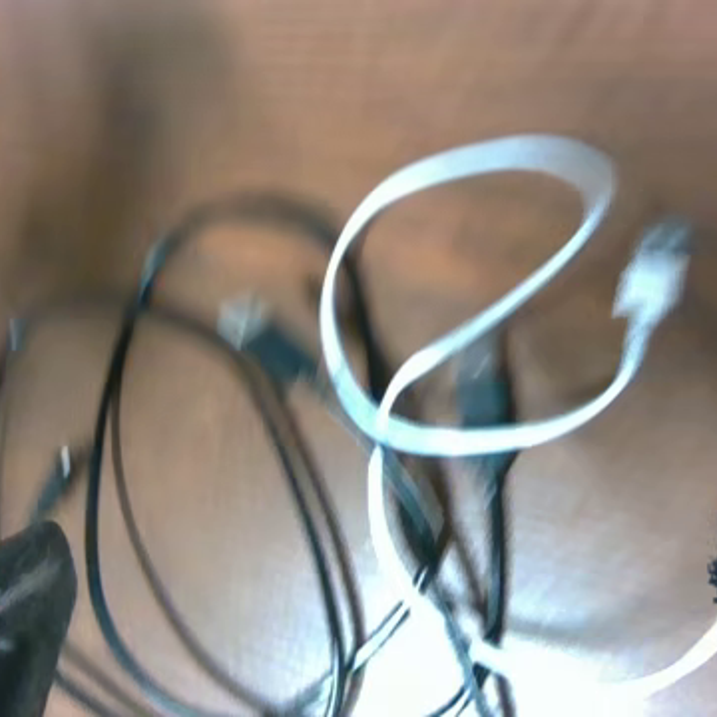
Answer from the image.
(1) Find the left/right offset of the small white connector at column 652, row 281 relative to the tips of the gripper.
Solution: Right by 3.0 in.
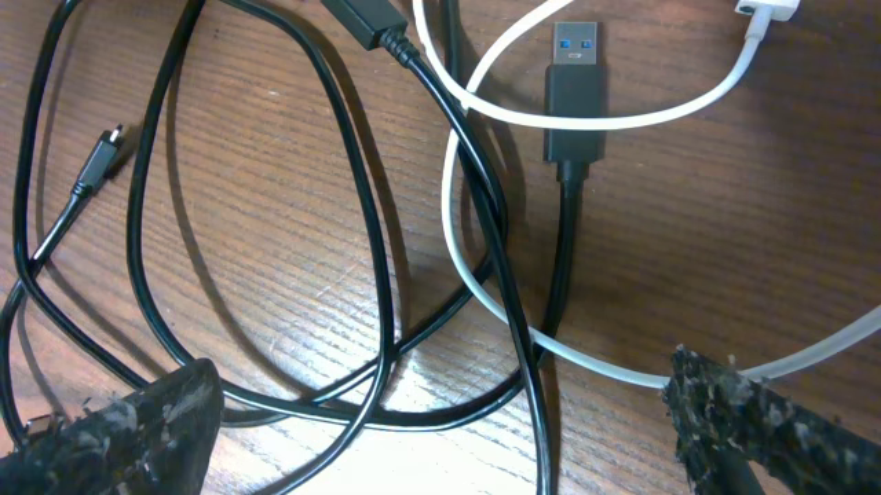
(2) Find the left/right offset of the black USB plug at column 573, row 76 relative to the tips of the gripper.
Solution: Right by 1.5 in.
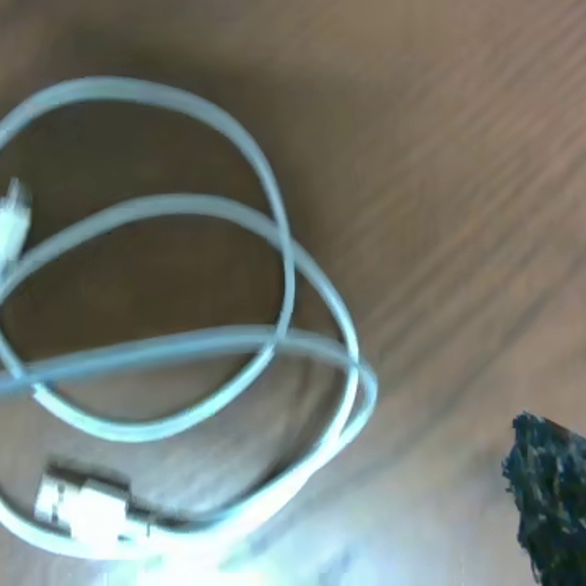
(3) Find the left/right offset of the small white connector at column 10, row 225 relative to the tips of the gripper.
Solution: Left by 2.7 in.
